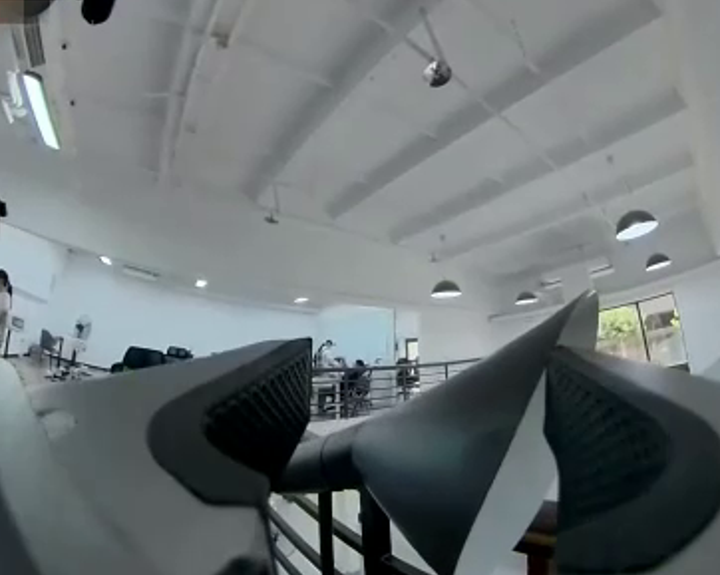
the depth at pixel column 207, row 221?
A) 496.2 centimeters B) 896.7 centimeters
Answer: A) 496.2 centimeters
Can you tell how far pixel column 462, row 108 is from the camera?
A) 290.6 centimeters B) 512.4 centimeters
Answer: A) 290.6 centimeters
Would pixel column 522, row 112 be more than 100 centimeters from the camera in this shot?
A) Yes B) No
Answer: A) Yes
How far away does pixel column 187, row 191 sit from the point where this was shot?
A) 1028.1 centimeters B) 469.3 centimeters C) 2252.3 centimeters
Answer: B) 469.3 centimeters
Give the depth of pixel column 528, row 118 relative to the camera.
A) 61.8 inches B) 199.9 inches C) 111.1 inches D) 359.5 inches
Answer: C) 111.1 inches
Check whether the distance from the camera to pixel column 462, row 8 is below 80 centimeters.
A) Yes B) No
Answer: B) No
